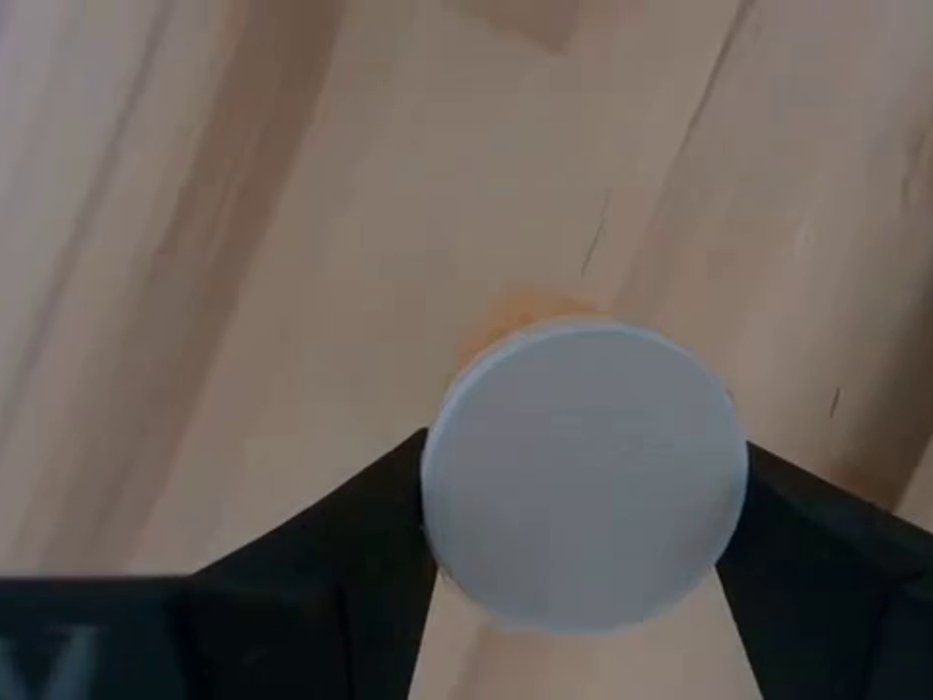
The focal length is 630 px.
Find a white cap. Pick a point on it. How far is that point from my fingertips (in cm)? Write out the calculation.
Where the fingertips would meet: pixel (581, 466), depth: about 11.0 cm
White cap: pixel (586, 450), depth: about 8.5 cm
Ahead = object depth - fingertip depth = 8.5 - 11.0 = -2.5 cm
Right of the fingertips: about -0.2 cm
Down from the fingertips: about -0.6 cm
Straight-line distance = sqrt(ahead^2 + right^2 + down^2) = sqrt((-2.5)^2 + (-0.2)^2 + (-0.6)^2) = 2.6 cm
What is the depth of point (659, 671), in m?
0.223
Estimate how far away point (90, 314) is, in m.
0.192
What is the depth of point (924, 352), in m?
0.221
